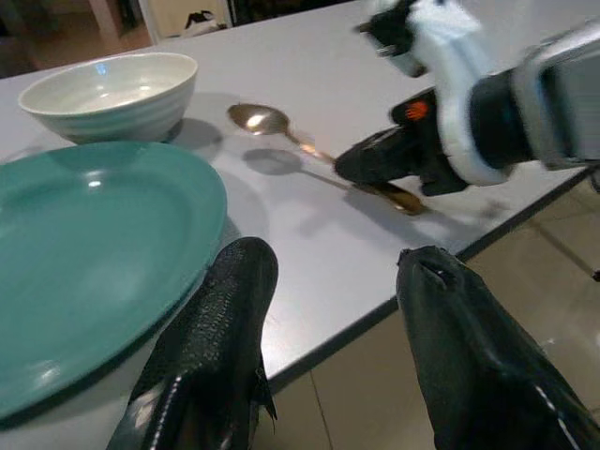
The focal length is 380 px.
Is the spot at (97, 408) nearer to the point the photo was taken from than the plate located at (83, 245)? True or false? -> true
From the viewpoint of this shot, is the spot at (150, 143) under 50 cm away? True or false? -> true
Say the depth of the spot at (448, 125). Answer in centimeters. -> 17.8 cm.
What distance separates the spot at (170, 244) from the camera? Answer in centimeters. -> 23.8 cm, roughly.
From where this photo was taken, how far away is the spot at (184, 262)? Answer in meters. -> Around 0.211 m.
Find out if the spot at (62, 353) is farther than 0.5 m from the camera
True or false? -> false
